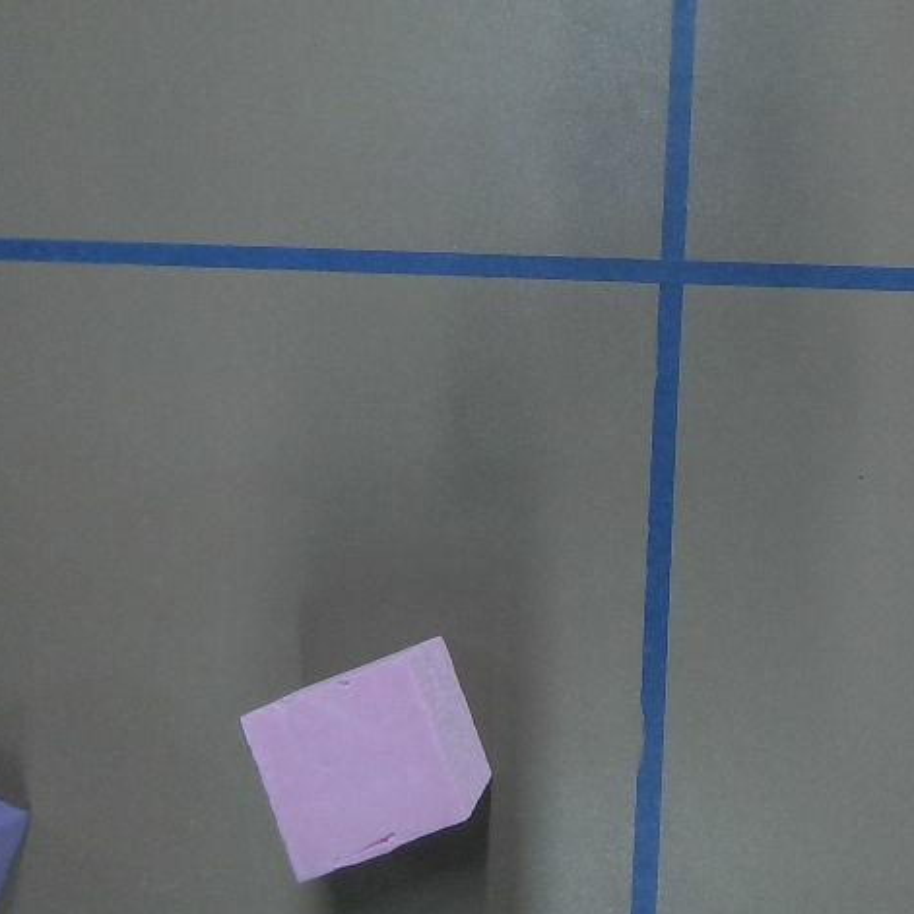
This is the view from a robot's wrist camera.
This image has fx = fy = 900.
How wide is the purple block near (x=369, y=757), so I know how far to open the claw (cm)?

7.8

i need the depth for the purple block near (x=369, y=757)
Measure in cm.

30.5

